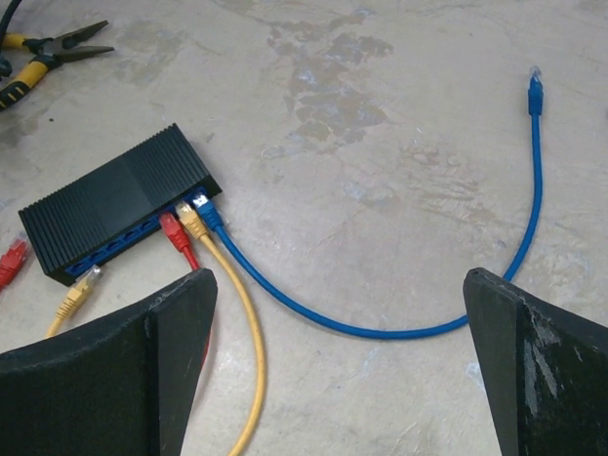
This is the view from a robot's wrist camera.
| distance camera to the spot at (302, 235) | 0.34 m |
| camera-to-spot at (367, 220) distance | 0.34 m |
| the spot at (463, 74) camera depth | 0.38 m |
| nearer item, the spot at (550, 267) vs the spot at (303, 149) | The spot at (550, 267) |
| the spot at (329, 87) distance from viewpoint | 0.40 m |
